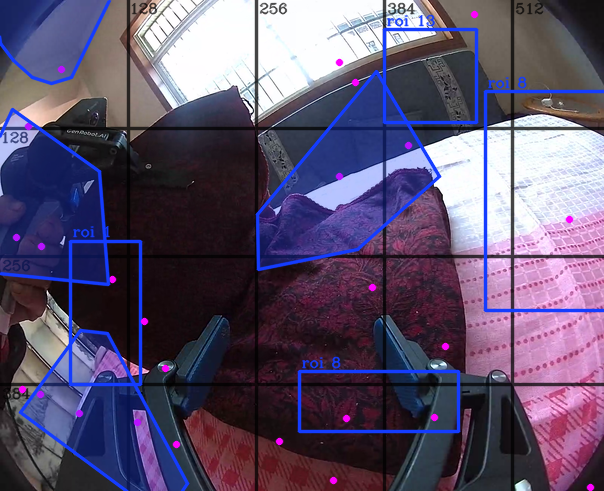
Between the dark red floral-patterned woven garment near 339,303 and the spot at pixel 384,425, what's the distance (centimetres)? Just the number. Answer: 8.3
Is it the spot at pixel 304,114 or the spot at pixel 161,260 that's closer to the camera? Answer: spot at pixel 161,260
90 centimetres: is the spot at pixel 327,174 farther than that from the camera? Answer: yep
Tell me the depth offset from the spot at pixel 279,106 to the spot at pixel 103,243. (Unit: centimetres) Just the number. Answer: -111.4
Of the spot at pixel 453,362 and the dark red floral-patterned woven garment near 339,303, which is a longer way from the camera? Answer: dark red floral-patterned woven garment near 339,303
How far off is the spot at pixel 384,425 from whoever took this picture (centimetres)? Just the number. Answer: 8.7
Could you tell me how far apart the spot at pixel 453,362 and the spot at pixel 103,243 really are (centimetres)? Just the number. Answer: 22.0
